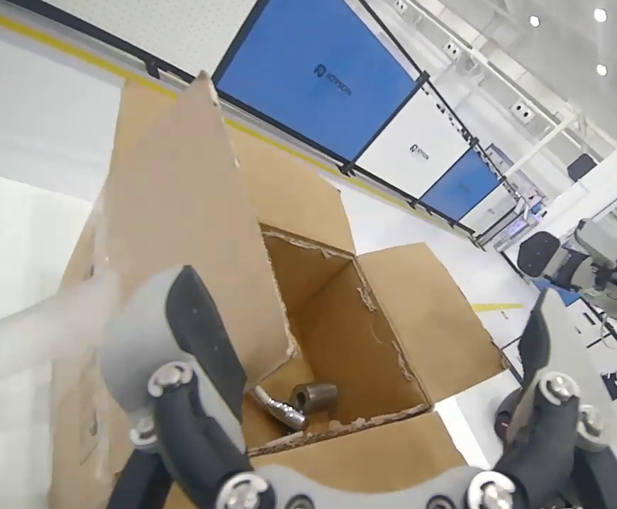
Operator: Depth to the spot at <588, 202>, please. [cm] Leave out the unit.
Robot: 527.2
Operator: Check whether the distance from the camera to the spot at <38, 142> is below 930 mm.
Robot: No
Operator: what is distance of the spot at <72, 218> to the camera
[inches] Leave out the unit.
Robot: 17.8
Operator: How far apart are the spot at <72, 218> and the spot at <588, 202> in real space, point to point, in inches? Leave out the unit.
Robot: 283.2
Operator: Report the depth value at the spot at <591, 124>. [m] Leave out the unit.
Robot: 6.120
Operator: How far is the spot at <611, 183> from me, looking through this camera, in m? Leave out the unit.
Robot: 5.064
